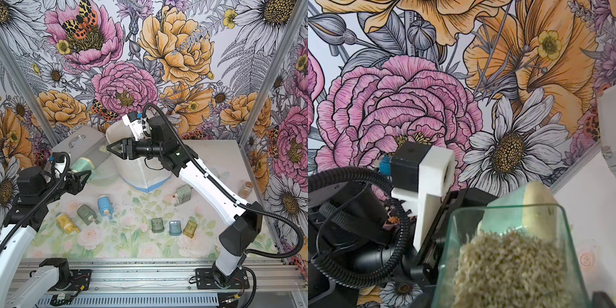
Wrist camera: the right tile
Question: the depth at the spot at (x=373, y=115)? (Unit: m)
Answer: 0.578 metres.

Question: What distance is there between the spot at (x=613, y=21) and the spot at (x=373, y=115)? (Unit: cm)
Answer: 55.3 centimetres.

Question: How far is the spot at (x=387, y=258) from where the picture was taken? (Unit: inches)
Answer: 10.6 inches.

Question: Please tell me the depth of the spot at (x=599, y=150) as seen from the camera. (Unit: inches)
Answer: 24.3 inches.

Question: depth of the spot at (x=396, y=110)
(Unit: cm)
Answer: 58.0 centimetres.

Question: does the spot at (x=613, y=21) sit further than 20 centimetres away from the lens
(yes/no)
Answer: Yes.

